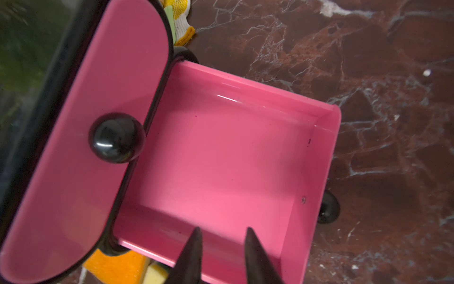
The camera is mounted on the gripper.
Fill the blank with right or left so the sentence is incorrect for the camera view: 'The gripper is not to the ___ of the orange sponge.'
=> right
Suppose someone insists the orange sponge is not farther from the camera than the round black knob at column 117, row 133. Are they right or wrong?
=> wrong
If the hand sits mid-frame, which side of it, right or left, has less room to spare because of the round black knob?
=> left
